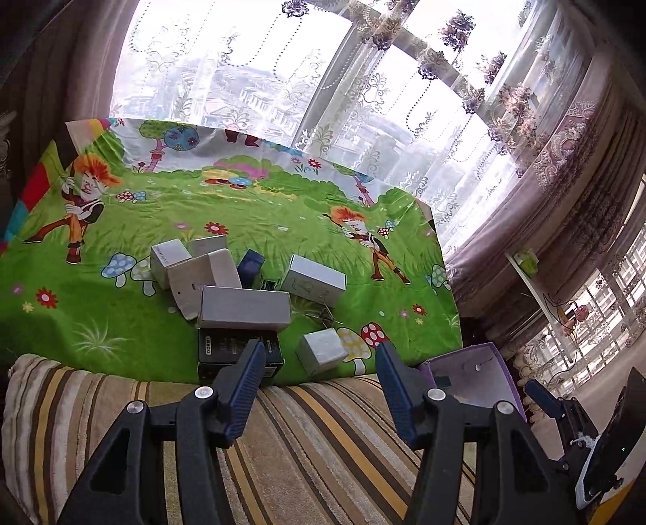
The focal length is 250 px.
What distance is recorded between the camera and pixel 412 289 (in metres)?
0.508

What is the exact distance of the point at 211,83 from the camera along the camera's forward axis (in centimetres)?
46.3

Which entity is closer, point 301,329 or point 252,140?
point 301,329

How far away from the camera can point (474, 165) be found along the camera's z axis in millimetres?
823

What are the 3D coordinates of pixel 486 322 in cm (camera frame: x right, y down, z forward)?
(130.1, 33.6, 159.3)

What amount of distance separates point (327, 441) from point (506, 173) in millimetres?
1324

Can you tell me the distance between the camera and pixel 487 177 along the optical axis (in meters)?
0.885

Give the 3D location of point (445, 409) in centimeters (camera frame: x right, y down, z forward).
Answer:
(4.1, 4.2, 6.5)

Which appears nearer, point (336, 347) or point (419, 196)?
point (336, 347)

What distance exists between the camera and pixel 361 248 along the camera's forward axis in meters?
0.529

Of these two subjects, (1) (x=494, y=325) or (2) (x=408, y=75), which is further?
(1) (x=494, y=325)

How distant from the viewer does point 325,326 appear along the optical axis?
0.339m

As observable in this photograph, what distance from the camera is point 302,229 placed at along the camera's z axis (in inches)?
19.04

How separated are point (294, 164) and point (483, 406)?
842mm

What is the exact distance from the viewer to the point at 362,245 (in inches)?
21.34

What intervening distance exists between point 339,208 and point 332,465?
1.919 ft

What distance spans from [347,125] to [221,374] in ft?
2.651
